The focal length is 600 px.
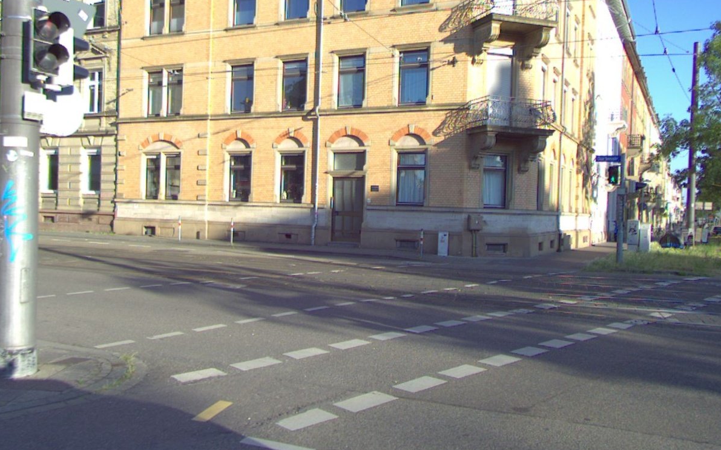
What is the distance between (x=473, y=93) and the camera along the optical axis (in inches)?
840

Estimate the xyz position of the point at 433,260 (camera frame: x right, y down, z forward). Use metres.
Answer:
(2.33, 1.10, 20.20)

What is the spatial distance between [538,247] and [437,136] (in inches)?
220

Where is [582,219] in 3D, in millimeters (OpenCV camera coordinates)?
(10926, -248, 32011)

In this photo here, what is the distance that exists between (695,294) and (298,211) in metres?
13.7

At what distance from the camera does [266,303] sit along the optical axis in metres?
9.70

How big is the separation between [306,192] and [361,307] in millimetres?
13940

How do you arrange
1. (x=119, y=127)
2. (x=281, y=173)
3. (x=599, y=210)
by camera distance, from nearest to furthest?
(x=281, y=173), (x=119, y=127), (x=599, y=210)

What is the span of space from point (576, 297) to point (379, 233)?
10905mm

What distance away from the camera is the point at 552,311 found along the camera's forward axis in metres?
10.2

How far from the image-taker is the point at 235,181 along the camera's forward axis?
24928 millimetres

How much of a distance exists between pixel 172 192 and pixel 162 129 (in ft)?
8.92

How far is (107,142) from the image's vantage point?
2597 cm

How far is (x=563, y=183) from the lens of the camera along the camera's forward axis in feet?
89.2

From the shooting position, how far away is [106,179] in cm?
2602

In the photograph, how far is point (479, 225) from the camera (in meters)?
21.4

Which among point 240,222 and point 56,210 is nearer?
point 240,222

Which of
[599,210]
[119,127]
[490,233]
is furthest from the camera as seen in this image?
[599,210]

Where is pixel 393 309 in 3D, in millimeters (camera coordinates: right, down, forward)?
(497, 1269, 9554)

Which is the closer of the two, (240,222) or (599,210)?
(240,222)

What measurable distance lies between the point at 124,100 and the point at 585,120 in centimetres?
2230

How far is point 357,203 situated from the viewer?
2274 centimetres
